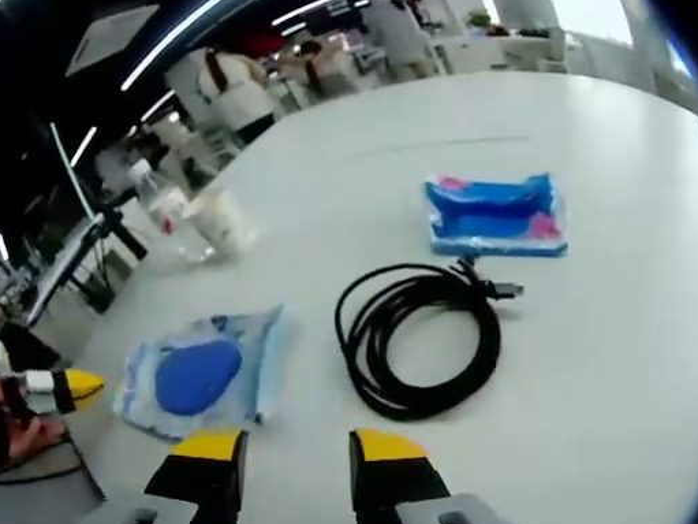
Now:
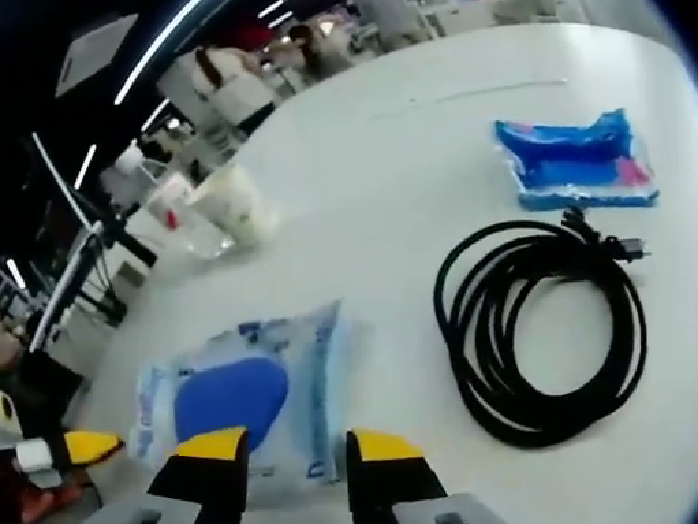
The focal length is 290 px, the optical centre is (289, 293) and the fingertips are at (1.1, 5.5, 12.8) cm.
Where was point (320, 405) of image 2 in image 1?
[258, 376]
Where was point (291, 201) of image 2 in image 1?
[267, 219]
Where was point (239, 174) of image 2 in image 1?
[226, 198]
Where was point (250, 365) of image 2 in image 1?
[216, 346]
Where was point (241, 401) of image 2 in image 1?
[205, 372]
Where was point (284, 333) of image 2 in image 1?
[243, 324]
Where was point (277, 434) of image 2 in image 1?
[228, 396]
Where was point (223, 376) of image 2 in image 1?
[195, 353]
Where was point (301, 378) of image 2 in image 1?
[249, 357]
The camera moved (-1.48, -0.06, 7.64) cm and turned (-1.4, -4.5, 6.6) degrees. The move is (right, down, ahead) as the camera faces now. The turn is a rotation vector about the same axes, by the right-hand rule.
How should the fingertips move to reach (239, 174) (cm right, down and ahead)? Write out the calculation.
Same point in image 1: (226, 198)
Lens distortion: too large to triangulate
Estimated depth ≈ 26.2 cm
Right of the camera ≈ -4.9 cm
Down from the camera ≈ -11.6 cm
Offset = (right, down, depth) - fingertips = (-4.9, -11.6, 26.2) - (1.1, 5.5, 12.8) = (-6.0, -17.1, 13.4) cm
If I closed now, would that point be between the fingertips? no
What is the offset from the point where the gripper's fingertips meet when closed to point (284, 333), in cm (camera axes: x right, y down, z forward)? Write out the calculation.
Same point in image 1: (243, 324)
Lens distortion: too large to triangulate
Estimated depth ≈ 19.1 cm
Right of the camera = (x - centre x) · depth / focal length = (284 - 289) · 19.1 / 290 = -0.3 cm
Down from the camera = (y - centre y) · depth / focal length = (333 - 293) · 19.1 / 290 = 2.6 cm
Offset = (right, down, depth) - fingertips = (-0.3, 2.6, 19.1) - (1.1, 5.5, 12.8) = (-1.4, -2.9, 6.3) cm
If I closed now, would that point be between the fingertips? no
